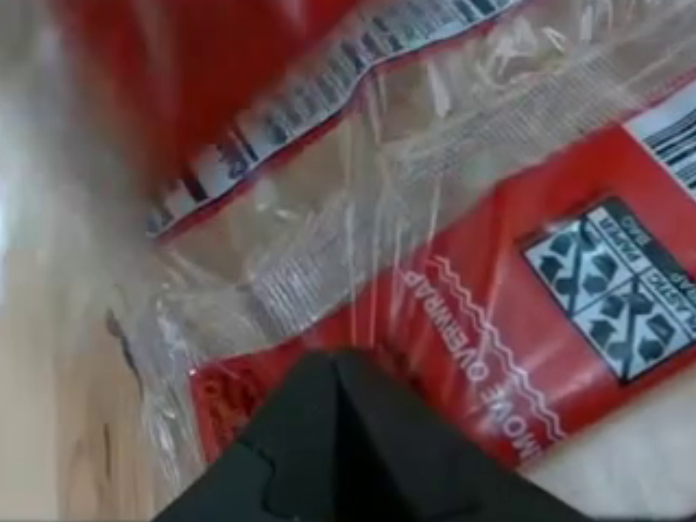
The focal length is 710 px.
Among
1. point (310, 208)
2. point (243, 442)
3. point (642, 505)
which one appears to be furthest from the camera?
point (310, 208)

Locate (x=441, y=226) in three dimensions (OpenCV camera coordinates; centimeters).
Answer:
(1.4, -0.5, 11.4)

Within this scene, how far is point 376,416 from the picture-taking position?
0.082m

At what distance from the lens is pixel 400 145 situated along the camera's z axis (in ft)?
0.399

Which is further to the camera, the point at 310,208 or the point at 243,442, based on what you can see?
the point at 310,208

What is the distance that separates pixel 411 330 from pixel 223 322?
0.106 ft

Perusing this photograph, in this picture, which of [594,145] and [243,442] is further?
[594,145]

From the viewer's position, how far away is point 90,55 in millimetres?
145

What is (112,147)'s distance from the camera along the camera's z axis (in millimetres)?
139

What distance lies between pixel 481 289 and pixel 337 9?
0.060m

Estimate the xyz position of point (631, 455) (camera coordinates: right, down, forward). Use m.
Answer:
(0.037, 0.026, 0.101)

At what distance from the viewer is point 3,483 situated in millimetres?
114

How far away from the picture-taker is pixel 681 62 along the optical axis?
4.60 inches

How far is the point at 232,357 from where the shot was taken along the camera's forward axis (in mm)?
116

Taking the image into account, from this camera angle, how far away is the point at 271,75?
13.3 cm

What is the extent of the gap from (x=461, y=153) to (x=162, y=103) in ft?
0.196

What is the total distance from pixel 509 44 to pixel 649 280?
45mm

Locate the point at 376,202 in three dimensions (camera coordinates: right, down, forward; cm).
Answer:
(0.4, -1.0, 11.9)

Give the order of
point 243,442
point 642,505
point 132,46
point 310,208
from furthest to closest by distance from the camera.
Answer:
1. point 132,46
2. point 310,208
3. point 642,505
4. point 243,442

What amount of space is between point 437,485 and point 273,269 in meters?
0.060

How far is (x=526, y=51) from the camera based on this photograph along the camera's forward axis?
0.400ft

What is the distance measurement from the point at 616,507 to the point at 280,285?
2.28 inches
